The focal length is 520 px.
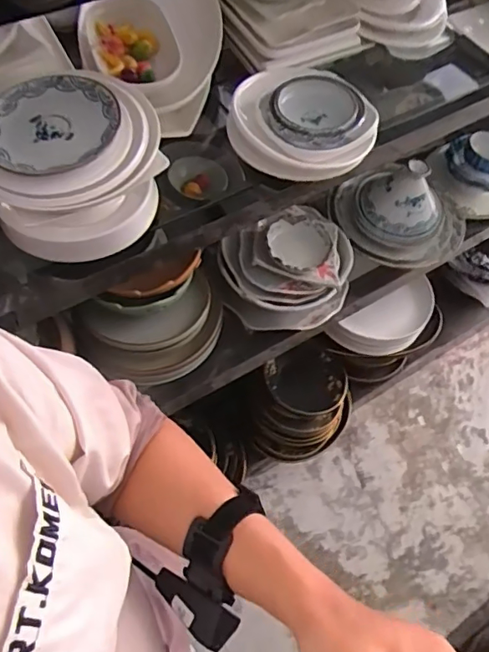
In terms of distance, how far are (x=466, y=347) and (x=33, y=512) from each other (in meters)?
1.872

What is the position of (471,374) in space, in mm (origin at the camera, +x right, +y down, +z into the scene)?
(804, 174, 1851)

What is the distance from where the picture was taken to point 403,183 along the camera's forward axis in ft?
3.706

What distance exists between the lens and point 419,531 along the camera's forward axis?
1.547m

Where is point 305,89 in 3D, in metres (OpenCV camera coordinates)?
(0.101, -0.392, 0.869)

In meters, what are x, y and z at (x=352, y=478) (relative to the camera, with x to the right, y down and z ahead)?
(0.337, 0.476, 1.619)

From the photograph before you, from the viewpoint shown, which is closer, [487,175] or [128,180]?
[128,180]

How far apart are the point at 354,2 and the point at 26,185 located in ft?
2.533

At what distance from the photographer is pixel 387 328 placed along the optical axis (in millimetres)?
1398

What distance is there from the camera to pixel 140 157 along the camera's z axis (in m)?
0.662

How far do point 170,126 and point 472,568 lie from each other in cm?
143.7

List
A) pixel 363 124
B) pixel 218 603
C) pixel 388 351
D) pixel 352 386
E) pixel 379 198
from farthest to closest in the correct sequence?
pixel 352 386 > pixel 388 351 > pixel 379 198 > pixel 363 124 > pixel 218 603

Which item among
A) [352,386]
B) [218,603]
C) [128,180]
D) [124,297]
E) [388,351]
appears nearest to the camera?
[218,603]

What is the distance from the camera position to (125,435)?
396 mm

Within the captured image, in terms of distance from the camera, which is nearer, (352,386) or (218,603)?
(218,603)

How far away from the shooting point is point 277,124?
84.9 cm

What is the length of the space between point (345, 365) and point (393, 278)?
1.493 feet

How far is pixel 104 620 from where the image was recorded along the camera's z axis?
298 mm

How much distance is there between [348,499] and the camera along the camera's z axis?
1586 mm

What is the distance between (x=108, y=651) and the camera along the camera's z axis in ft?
0.996

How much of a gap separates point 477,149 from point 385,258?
44.6 cm

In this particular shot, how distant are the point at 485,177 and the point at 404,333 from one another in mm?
434

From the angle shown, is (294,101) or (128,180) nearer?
(128,180)
